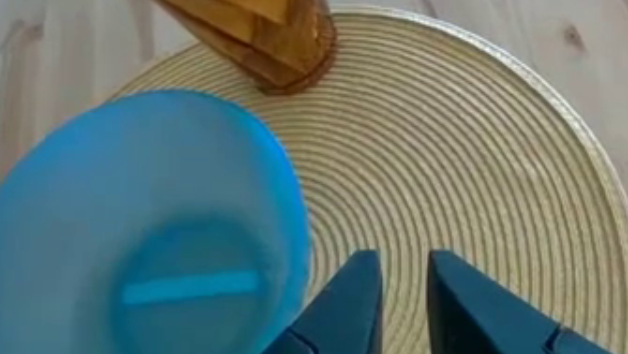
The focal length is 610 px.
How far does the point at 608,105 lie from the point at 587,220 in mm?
69

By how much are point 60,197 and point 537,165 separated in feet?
0.810

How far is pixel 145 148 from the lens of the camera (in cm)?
33.0

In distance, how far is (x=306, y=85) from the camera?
36.9 centimetres

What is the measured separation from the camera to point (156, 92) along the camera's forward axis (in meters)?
0.315

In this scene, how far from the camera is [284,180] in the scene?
27.5 cm

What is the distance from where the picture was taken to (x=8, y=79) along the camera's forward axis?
46.3cm

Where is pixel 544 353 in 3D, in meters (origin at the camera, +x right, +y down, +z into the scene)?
(0.026, 0.020, 0.067)

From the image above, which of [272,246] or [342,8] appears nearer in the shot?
[272,246]

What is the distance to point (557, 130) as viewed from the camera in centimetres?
31.3

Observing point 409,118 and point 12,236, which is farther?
point 409,118

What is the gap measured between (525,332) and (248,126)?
22.8 centimetres

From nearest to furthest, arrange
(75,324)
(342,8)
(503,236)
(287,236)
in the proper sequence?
(287,236) → (503,236) → (75,324) → (342,8)

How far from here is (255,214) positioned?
13.01 inches

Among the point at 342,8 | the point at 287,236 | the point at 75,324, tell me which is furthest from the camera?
the point at 342,8

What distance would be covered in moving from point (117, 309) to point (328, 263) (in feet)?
0.386

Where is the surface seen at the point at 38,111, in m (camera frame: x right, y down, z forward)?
(-0.190, -0.046, 0.437)

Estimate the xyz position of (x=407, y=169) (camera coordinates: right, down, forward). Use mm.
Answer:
(51, -4, 329)

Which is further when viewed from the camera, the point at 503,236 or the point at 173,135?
the point at 173,135

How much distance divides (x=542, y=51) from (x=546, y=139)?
0.061 meters

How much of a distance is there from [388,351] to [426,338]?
1.9cm

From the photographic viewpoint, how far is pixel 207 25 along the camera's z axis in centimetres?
31.7

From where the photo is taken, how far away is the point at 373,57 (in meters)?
0.373
